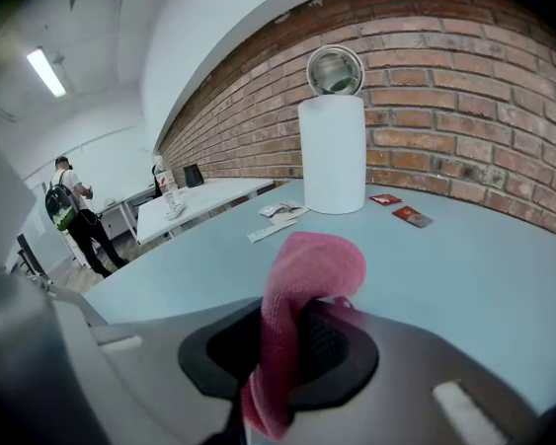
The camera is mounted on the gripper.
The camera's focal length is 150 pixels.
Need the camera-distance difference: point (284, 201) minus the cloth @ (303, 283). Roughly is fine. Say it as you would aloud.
thirty centimetres
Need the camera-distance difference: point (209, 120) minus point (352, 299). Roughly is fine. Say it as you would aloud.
seventy-three centimetres
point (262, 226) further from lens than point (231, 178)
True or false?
false
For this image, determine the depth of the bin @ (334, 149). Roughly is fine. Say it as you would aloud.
twenty-three centimetres
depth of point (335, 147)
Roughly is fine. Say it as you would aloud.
twenty-three centimetres
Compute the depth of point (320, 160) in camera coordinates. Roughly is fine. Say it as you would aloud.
twenty-six centimetres
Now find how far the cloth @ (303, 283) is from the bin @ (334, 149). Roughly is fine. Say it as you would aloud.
twenty-three centimetres
